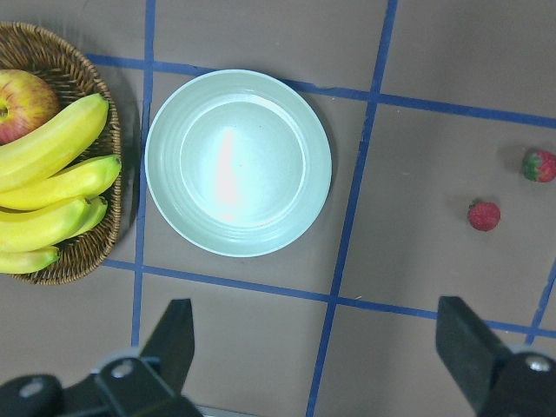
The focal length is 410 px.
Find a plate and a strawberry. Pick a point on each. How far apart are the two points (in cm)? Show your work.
Plate: pixel (238, 162), depth ≈ 44.3 cm
Strawberry: pixel (483, 215), depth ≈ 42.1 cm
Offset across the image ≈ 26.3 cm
Depth offset = 44.3 − 42.1 = 2.2 cm
Total distance = √(offset across the image² + depth offset²) = √(26.3² + 2.2²) = 26.4 cm
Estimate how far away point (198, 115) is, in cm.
42.8
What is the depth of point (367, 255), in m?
0.469
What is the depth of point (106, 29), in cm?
42.2
